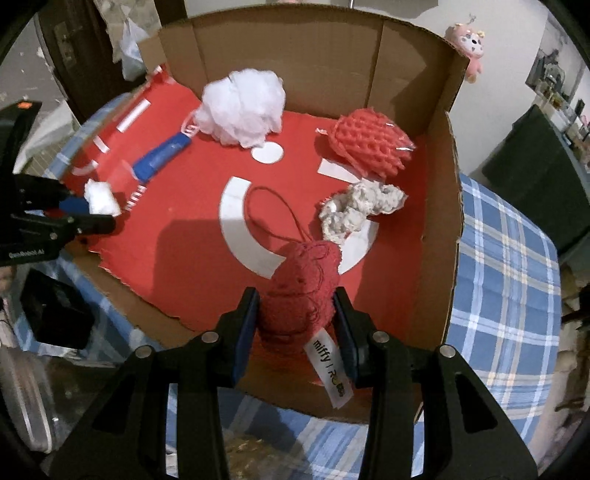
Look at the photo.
As far as I can tell, the spot at (353, 153) is 19 cm from the camera.
The camera's distance to the white cotton wad seen at (100, 198) comes out to 15 cm.
Looking through the camera, the cream scrunchie seen at (360, 211) is about 15 cm away.
From the viewpoint of this photo, the blue rolled cloth seen at (160, 157) is 21 cm away.
The difference in camera distance, the spot at (270, 412) minus the spot at (430, 326), is 3 cm.
Ranking the red knitted pouch seen at (302, 292) and the cardboard box seen at (439, 207) by depth, the farther comes out as the cardboard box.
